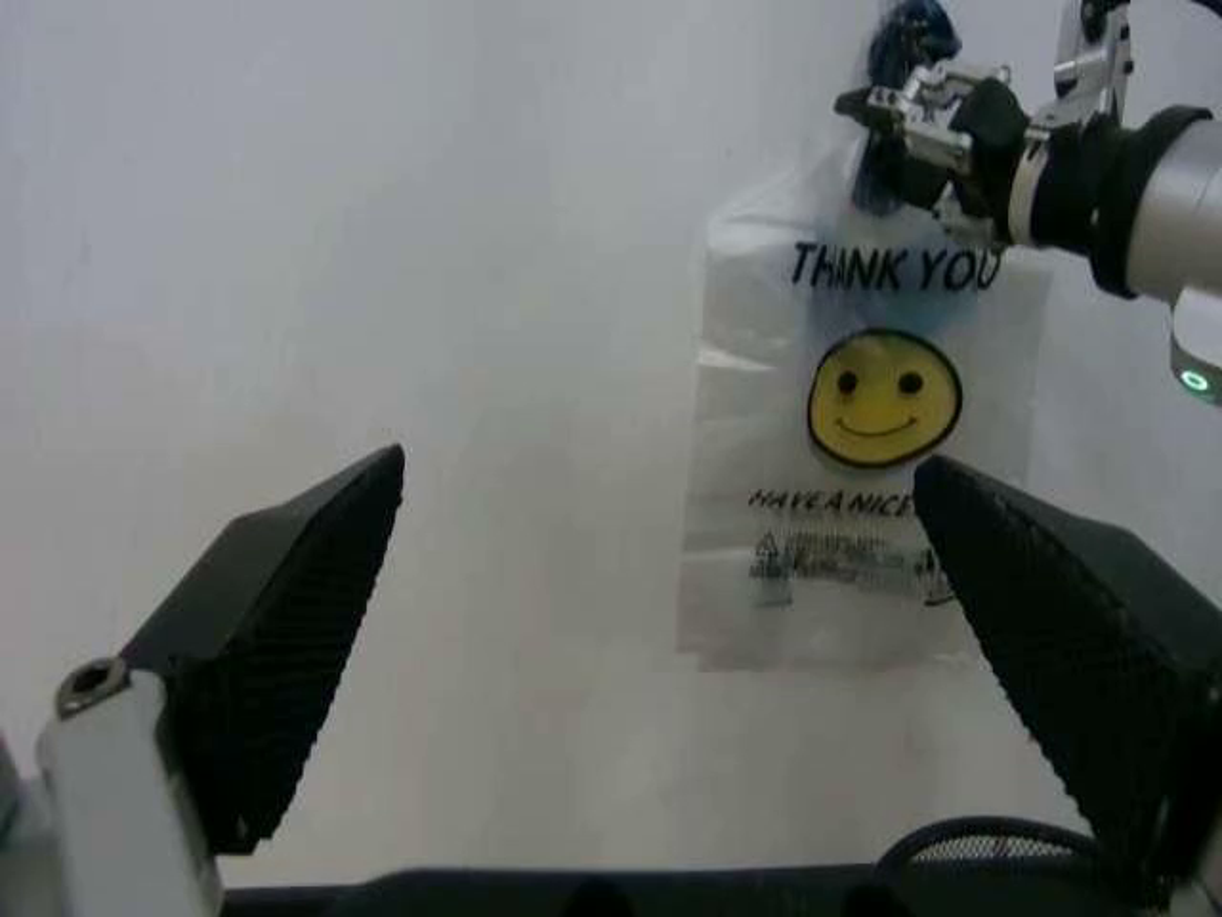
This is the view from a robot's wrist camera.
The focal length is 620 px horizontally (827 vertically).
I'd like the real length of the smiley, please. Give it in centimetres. 12.6
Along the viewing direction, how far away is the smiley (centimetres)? 48.8
